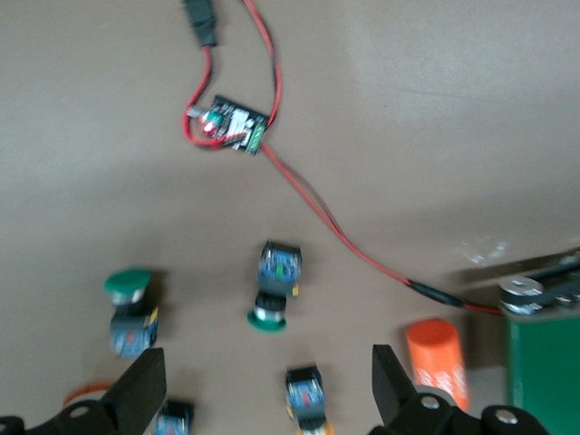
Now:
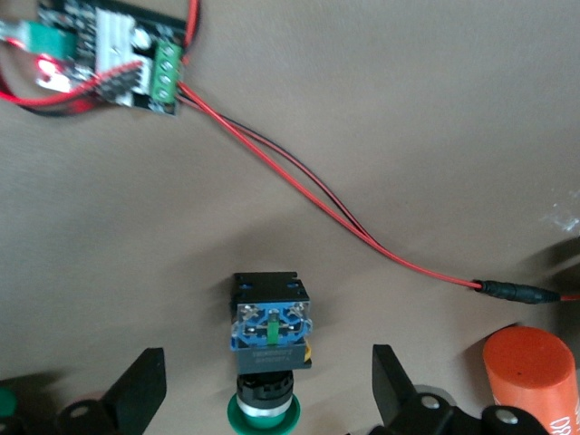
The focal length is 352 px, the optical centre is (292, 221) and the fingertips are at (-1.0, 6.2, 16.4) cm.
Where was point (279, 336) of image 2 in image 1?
[282, 275]
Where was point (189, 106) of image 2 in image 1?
[262, 153]
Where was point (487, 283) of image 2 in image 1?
[415, 282]
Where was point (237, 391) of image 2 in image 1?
[255, 303]
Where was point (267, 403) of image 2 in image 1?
[269, 311]
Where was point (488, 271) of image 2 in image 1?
[417, 275]
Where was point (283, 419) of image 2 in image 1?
[275, 324]
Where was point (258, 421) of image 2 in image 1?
[262, 322]
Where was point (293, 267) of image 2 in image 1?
[298, 244]
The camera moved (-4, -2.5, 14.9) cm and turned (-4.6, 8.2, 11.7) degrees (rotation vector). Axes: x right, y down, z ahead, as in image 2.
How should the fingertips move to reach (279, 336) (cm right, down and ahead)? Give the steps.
Same point in image 1: (282, 275)
Lens distortion: small
With the camera's turn undone = (282, 275) rotated by (4.6, -8.2, -11.7) degrees = (240, 253)
Parallax in y = 253 - 336 = -83 px
Pixels from centre = 253 - 221 = 32 px
Depth = (focal length * move down - pixels from centre * move ahead) / parallax = (352 * (-2.5) - 32 * 14.9) / (-83) = (-880 - 476.8) / (-83) = -1356.8 / (-83) = 16.3 cm
Right of the camera = (x - centre x) * depth / focal length = (279 - 292) * 16.3 / 352 = -0.6 cm
Down from the camera = (y - centre y) * depth / focal length = (336 - 221) * 16.3 / 352 = 5.3 cm
From the fingertips = (right, down, depth) - fingertips = (-0.6, 5.3, 16.3) - (-1.0, 6.2, 16.4) = (0.4, -0.9, -0.1) cm
Is that point where the fingertips would close? yes
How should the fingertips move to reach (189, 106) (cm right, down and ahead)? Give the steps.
Same point in image 1: (262, 153)
Lens distortion: small, but there's too little parallax to triangulate reliably
Estimated depth ~ 14.7 cm
Right of the camera = (x - centre x) * depth / focal length = (189 - 292) * 14.7 / 352 = -4.3 cm
Down from the camera = (y - centre y) * depth / focal length = (106 - 221) * 14.7 / 352 = -4.8 cm
From the fingertips = (right, down, depth) - fingertips = (-4.3, -4.8, 14.7) - (-1.0, 6.2, 16.4) = (-3.3, -11.0, -1.7) cm
Is that point where the fingertips would close? no
